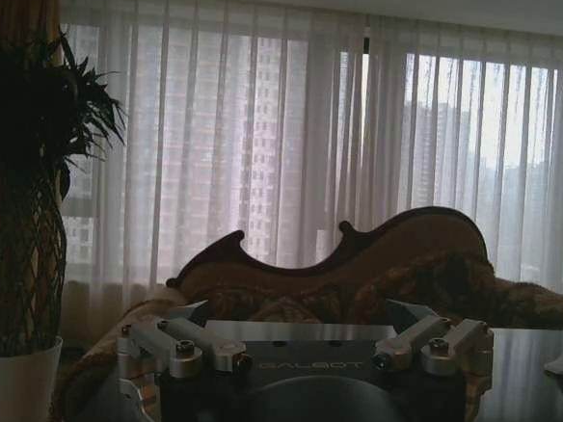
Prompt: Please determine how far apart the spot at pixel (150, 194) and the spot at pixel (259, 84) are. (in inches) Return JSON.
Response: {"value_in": 39}

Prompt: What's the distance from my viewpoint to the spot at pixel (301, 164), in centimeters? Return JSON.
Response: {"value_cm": 252}

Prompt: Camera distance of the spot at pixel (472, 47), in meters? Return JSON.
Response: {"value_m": 2.68}

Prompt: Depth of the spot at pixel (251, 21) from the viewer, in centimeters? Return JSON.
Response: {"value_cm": 247}

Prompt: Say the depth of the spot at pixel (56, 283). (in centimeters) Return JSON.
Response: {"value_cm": 173}

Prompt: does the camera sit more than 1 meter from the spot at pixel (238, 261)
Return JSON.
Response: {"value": true}

